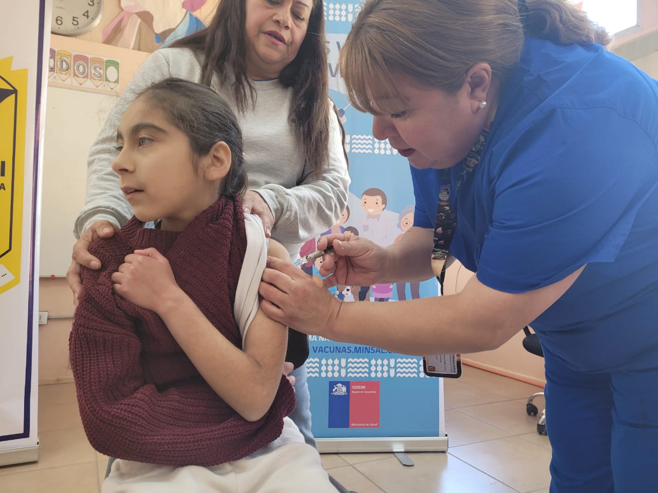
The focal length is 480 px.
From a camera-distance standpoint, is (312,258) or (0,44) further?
(0,44)

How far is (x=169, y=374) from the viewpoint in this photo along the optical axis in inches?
34.5

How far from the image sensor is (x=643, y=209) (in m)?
0.92

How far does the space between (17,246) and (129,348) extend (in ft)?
6.22

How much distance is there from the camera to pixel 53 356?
3.87 meters

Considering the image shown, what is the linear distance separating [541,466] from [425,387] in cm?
69

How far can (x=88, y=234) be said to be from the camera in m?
0.99

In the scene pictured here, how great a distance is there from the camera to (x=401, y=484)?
231 cm

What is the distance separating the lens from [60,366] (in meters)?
3.90

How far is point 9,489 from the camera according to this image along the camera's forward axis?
2.17 metres

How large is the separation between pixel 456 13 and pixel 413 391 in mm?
2229

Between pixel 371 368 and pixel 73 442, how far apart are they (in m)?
1.75

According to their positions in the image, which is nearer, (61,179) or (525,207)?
(525,207)

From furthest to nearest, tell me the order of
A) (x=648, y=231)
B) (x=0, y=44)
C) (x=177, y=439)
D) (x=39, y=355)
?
(x=39, y=355)
(x=0, y=44)
(x=648, y=231)
(x=177, y=439)

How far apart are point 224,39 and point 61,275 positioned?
336cm

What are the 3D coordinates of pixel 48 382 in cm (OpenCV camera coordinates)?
(-225, 109, 385)

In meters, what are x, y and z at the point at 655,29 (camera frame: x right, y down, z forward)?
(2.12, -1.41, 3.11)

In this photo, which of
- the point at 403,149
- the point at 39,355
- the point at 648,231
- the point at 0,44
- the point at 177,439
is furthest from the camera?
the point at 39,355

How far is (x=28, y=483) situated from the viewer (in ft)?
7.30

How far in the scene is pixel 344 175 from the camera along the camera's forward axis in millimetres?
1347

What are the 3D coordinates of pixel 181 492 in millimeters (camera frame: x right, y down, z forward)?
(-227, 380, 740)

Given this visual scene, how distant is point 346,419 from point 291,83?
1975 millimetres

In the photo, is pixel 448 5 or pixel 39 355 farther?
pixel 39 355
